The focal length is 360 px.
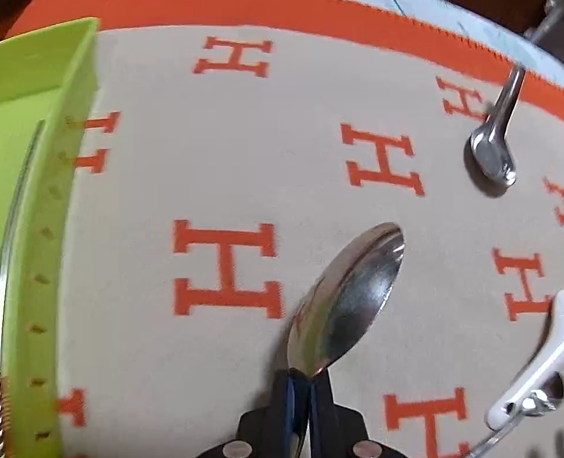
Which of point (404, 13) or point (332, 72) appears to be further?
point (404, 13)

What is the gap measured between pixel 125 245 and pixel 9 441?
100 millimetres

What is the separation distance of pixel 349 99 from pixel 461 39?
0.674 ft

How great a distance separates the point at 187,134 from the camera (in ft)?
0.612

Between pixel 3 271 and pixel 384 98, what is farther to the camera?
pixel 384 98

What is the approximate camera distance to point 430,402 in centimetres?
14.2

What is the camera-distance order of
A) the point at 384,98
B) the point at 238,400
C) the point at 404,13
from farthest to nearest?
the point at 404,13
the point at 384,98
the point at 238,400

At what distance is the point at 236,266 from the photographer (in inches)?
6.20

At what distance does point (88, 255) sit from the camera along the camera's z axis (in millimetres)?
149

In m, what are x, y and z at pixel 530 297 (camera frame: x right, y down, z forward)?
(0.152, 0.036, 0.178)

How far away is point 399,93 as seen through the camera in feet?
0.766

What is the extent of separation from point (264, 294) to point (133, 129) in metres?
0.118

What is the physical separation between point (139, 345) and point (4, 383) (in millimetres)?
62

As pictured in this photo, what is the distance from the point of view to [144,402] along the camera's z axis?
125 mm

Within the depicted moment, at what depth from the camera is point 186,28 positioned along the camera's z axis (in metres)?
0.233

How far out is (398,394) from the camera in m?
0.142

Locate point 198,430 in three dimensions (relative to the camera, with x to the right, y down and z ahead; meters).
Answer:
(-0.034, 0.079, 0.124)

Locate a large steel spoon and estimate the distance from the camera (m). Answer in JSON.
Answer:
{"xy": [345, 296], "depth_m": 0.119}
